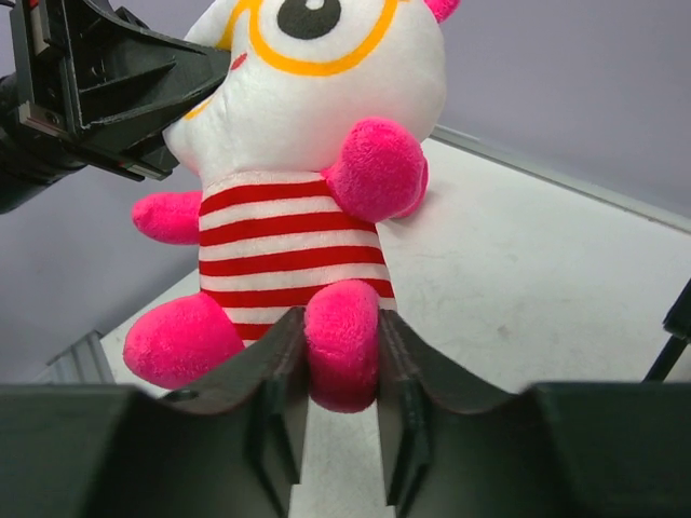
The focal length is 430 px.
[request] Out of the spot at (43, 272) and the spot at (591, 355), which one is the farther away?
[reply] The spot at (43, 272)
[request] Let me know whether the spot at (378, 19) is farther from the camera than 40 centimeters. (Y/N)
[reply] N
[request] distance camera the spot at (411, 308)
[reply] 58.3 centimeters
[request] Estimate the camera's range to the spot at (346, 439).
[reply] 48.9 centimeters
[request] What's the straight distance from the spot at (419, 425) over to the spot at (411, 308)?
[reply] 52.9 centimeters
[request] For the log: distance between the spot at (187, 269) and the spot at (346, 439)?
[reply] 45.8 centimeters
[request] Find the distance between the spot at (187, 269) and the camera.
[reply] 78.7 centimeters
